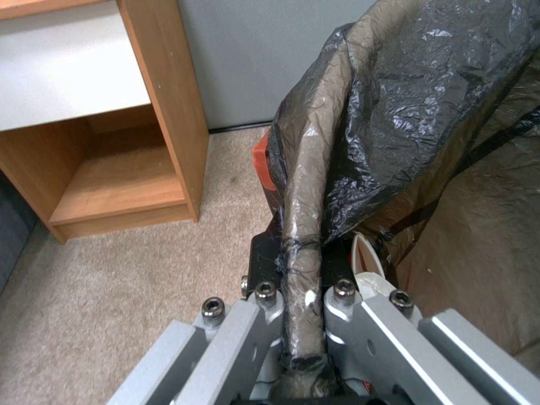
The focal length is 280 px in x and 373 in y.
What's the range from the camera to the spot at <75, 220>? It's roughly 28.3 inches from the lens.
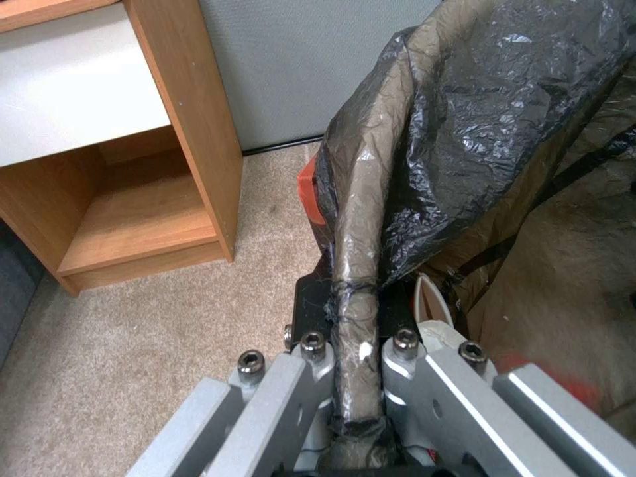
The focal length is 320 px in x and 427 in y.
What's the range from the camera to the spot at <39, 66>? It's roughly 18.8 inches from the lens.
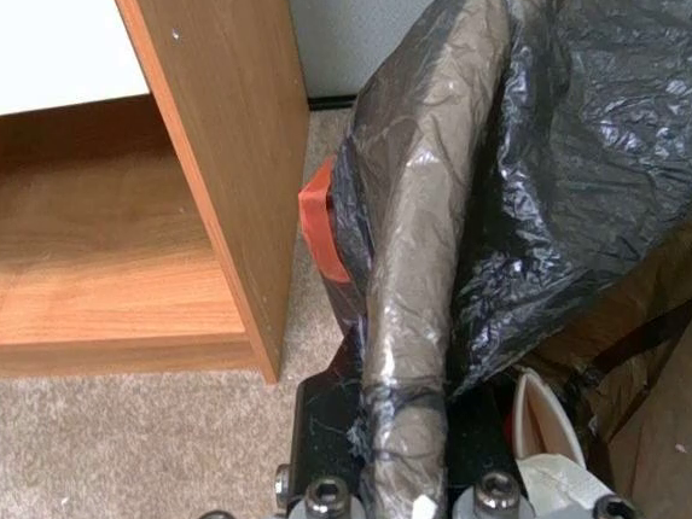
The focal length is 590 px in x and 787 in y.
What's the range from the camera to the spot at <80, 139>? It's roughly 28.7 inches from the lens.
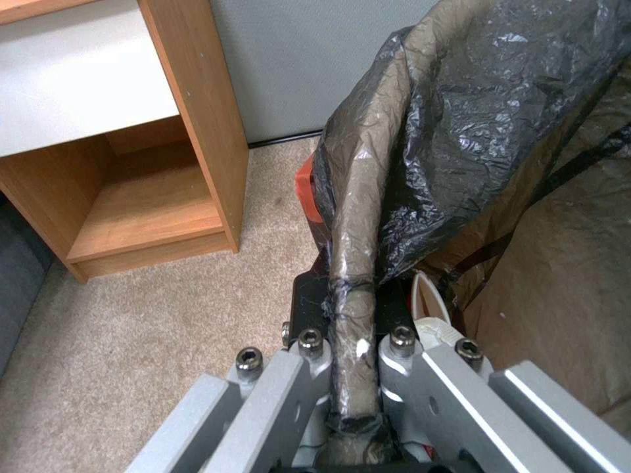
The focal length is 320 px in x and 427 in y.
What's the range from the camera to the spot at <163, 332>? It's roughly 26.1 inches from the lens.
